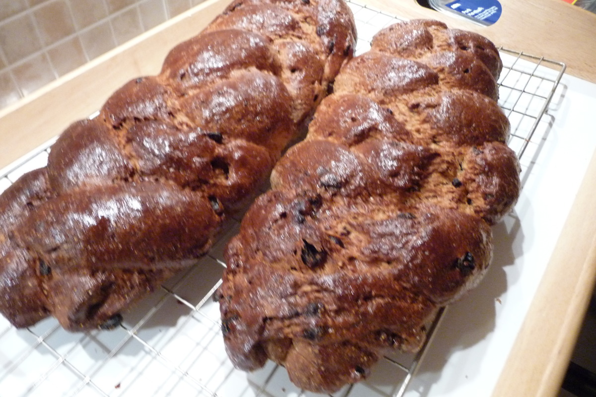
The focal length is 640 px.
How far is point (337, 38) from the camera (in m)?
0.568
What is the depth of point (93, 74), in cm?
62.9
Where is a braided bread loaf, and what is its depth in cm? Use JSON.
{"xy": [373, 211], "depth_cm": 44.1}
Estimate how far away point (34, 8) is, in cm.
57.1
